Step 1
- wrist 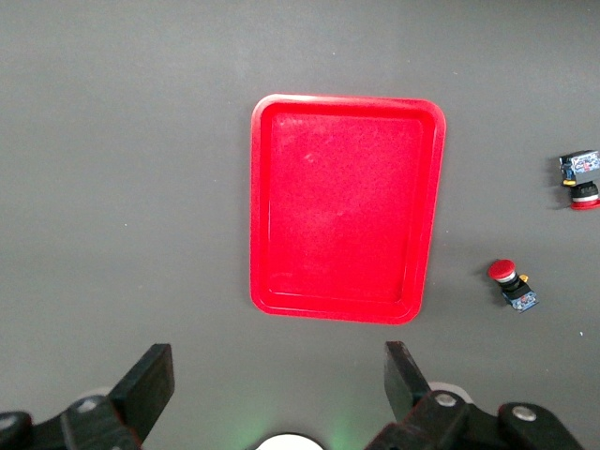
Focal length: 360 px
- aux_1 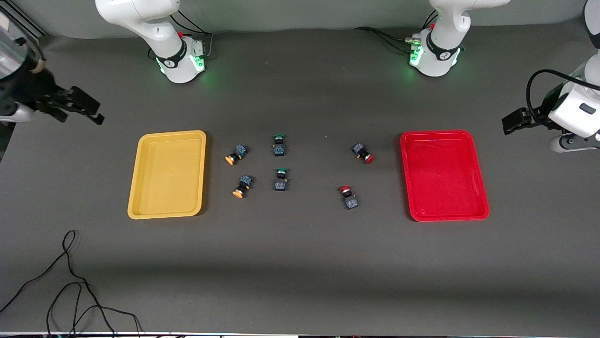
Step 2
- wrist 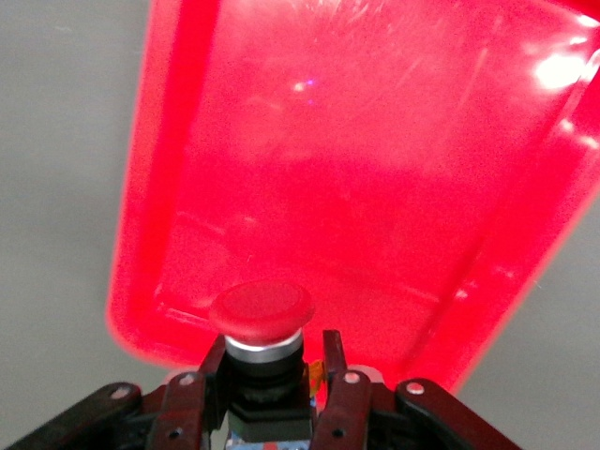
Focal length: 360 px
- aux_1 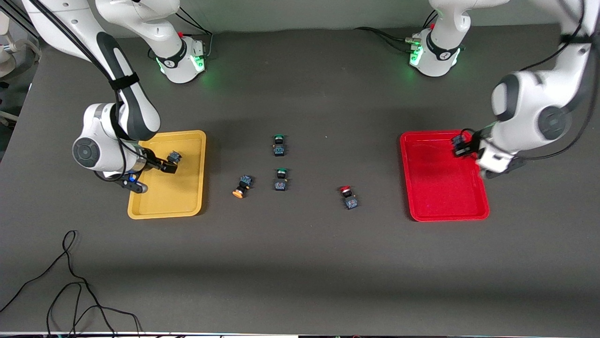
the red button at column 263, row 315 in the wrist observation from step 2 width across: 36 mm.
